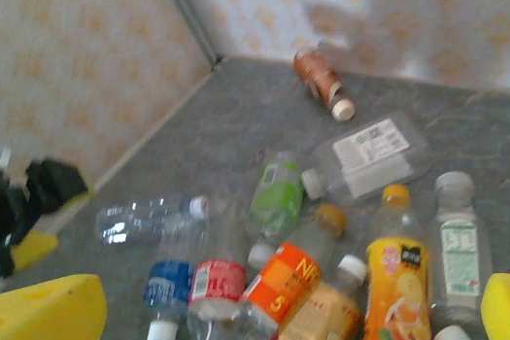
If the gripper's lateral error is its position minus the orange-label bottle at column 397, row 337's, with leftward positive in the camera view, is that error positive or negative? -> Positive
If the gripper moved a little to the left in this view, would it get closer to the orange-label bottle at column 397, row 337? -> No
